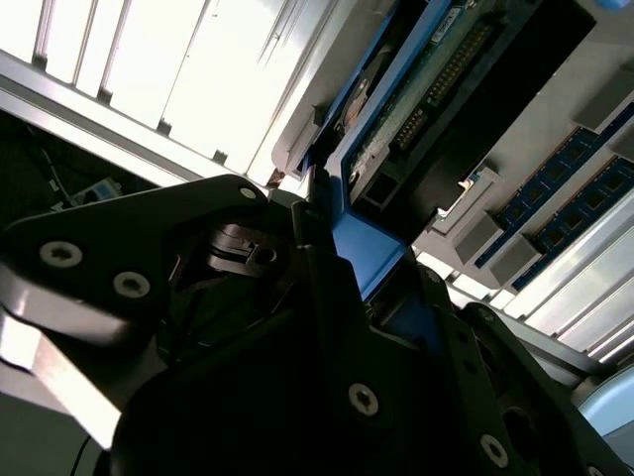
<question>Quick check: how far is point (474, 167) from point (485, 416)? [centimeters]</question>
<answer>6.0 centimeters</answer>
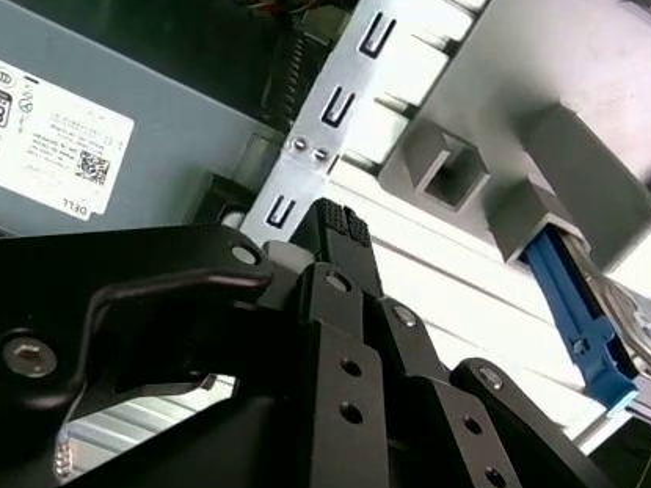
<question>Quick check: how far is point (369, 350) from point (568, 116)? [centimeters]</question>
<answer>27.8 centimeters</answer>
